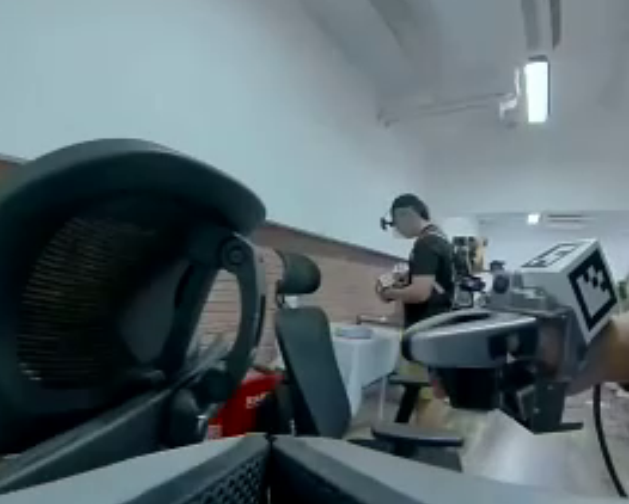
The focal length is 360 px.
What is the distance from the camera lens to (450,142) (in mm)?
4796

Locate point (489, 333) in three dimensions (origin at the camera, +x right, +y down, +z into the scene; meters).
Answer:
(0.139, 0.064, 0.274)

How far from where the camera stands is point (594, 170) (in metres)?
3.891

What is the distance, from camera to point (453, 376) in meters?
0.306

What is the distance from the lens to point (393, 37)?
2.859 meters

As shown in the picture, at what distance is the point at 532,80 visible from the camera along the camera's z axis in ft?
9.294

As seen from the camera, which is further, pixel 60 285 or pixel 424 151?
pixel 424 151

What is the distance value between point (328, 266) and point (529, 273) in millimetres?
2795

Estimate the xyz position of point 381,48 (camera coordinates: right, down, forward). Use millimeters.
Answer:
(634, -1827, 3025)

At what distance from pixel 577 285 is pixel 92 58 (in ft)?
5.438

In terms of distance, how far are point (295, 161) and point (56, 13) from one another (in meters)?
1.671

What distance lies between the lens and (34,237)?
0.458 feet

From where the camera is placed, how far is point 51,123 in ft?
3.579

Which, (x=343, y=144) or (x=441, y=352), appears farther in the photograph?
(x=343, y=144)

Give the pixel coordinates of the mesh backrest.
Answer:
(89, 287)

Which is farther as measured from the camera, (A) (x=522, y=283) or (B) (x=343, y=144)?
(B) (x=343, y=144)

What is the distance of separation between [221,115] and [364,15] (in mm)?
1669

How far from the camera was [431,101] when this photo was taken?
3.588m
